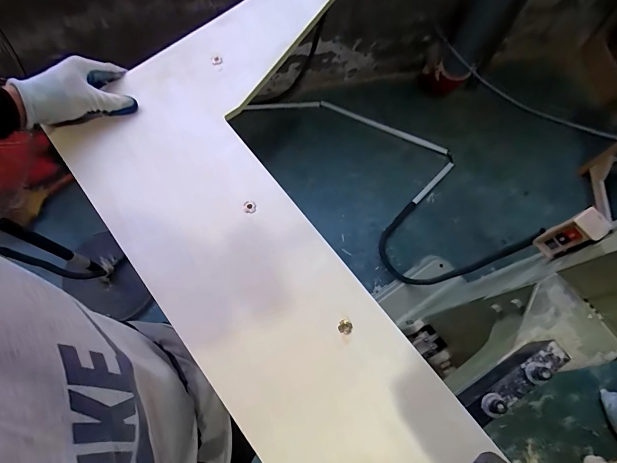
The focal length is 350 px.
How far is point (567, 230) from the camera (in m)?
0.605
